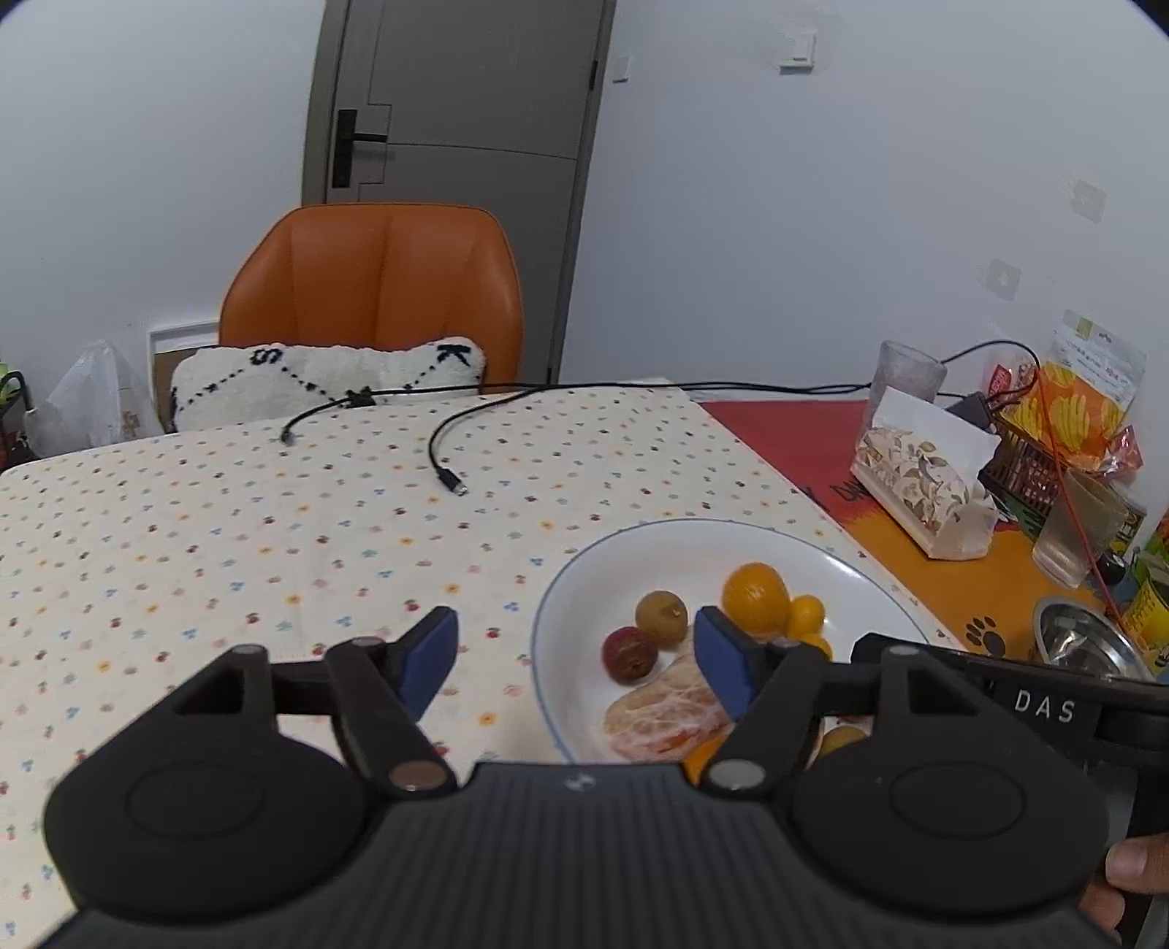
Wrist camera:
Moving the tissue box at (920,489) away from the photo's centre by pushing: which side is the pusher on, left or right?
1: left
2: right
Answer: 1
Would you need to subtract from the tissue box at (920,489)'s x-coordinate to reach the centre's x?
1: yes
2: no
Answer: 1
